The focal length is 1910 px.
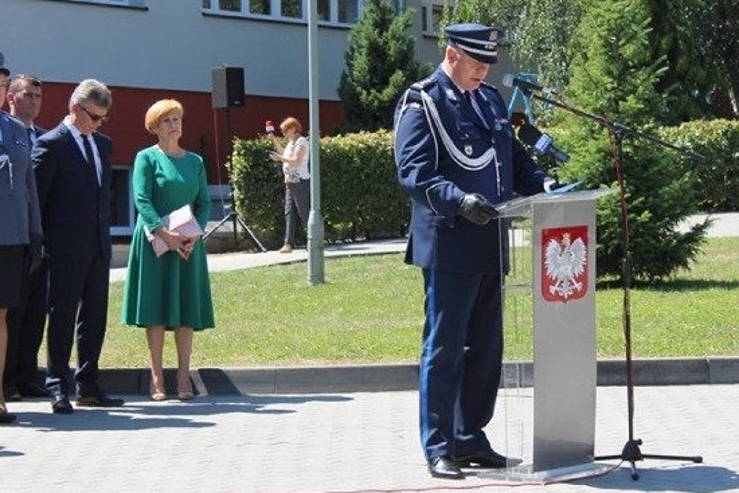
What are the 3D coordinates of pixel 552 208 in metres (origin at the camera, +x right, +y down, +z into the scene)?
(0.81, -0.17, 8.45)

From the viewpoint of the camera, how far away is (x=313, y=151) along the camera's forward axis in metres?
19.0

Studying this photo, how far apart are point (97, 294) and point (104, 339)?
4.50 feet

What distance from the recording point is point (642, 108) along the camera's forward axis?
15822 mm

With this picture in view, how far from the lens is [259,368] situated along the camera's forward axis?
12.5 m

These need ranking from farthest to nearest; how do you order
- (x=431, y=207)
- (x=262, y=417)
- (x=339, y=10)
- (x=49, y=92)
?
1. (x=339, y=10)
2. (x=49, y=92)
3. (x=262, y=417)
4. (x=431, y=207)

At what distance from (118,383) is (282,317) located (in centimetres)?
302

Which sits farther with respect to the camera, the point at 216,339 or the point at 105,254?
the point at 216,339

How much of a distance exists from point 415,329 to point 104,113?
145 inches

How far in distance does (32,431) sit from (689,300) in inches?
254

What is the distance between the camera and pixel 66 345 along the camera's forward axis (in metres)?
11.6

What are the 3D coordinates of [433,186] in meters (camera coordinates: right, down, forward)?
(0.28, -0.27, 8.46)

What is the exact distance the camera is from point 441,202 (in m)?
8.40

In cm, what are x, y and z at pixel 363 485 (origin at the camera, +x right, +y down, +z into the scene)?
(-3, 108, 866)

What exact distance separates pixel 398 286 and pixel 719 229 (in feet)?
22.7

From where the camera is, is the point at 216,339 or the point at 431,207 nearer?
the point at 431,207

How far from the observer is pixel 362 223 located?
26.2 m

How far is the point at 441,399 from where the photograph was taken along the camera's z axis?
28.7 ft

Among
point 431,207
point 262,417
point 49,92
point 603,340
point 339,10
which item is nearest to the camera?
point 431,207

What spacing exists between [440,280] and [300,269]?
41.6 ft

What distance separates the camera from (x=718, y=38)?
3394cm

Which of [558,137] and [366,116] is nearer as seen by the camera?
[558,137]

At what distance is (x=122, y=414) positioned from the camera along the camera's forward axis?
11.5m
